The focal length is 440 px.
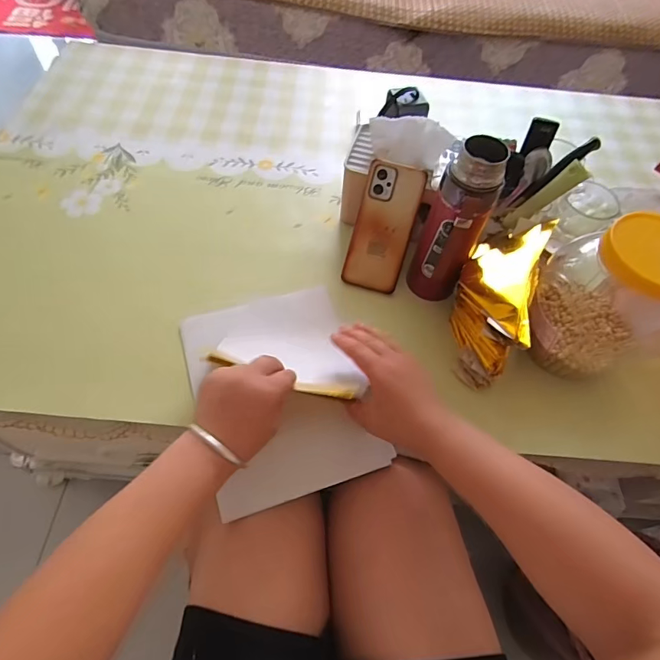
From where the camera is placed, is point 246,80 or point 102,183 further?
point 246,80

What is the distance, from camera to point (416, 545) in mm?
455

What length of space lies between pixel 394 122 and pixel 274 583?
577mm

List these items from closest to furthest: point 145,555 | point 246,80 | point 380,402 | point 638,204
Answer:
point 145,555 → point 380,402 → point 638,204 → point 246,80

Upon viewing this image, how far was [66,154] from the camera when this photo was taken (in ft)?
2.338

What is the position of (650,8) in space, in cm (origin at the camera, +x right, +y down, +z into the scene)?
(89.5, -89.9, 121.7)

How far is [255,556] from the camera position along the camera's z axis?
0.452 meters

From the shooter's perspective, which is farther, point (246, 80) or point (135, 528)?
point (246, 80)

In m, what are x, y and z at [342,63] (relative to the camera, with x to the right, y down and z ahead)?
(0.036, -0.756, 1.235)

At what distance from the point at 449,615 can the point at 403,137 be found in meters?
0.569

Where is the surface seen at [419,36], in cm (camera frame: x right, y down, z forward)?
(24.7, -81.4, 120.9)

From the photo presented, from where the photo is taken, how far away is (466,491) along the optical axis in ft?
1.264

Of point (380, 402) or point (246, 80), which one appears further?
point (246, 80)

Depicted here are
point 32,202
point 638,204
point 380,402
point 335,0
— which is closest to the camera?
point 380,402

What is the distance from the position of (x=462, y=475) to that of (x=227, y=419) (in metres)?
0.217

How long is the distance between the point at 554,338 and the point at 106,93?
2.794 ft

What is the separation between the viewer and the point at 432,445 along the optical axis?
15.90 inches

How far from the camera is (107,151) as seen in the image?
28.25 inches

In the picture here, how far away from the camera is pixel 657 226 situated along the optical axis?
404mm

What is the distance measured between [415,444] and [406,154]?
40.1cm

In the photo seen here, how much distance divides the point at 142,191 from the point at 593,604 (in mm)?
732

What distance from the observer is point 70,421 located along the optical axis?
522 millimetres

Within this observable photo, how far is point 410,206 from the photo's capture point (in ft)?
1.856
